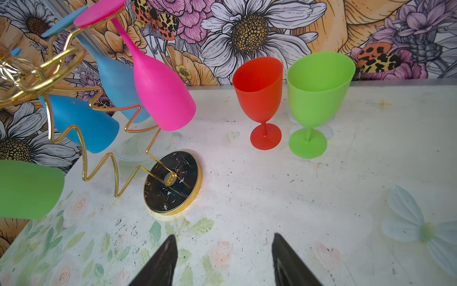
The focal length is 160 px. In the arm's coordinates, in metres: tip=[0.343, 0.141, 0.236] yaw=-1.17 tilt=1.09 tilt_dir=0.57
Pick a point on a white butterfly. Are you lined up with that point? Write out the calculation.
White butterfly: pixel (407, 228)
Going straight down, the gripper lands at: (264, 258)
Offset right in the picture ~ 0.215 m
Offset up in the picture ~ 0.031 m
Picture right, in the arm's axes = (cos(yaw), sin(yaw)) = (cos(-1.17), sin(-1.17)) = (0.390, -0.921)
Picture up, in the arm's axes = (-sin(yaw), cos(yaw)) = (0.921, 0.390)
Move = offset right * picture right + offset up * picture up = 0.215 * (0.390, -0.921) + 0.031 * (0.921, 0.390) = (0.112, -0.186) m
Goal = tip + move = (0.343, 0.141) + (0.112, -0.186) = (0.455, -0.045) m
Distance to move = sqrt(0.112**2 + (-0.186)**2) = 0.217 m
Lined up (within 0.02 m)? 0.217 >= 0.02, so no
